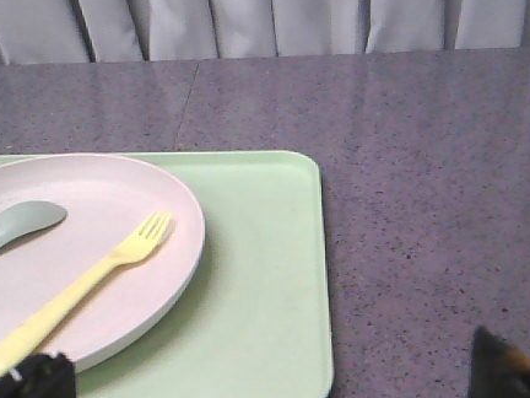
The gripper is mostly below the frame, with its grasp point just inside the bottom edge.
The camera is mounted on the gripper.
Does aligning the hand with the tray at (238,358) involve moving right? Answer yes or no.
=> no
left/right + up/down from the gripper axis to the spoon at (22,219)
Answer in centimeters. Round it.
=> Shift 17 cm left and 8 cm down.
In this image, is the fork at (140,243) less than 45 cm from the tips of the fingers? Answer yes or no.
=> yes
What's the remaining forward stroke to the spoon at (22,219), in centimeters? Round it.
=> 31 cm along the approach axis.
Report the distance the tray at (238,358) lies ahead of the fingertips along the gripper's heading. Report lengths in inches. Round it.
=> 8 in.
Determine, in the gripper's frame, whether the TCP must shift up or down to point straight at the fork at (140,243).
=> The gripper should go down.
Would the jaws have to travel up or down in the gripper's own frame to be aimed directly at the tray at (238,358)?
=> Move the gripper down.
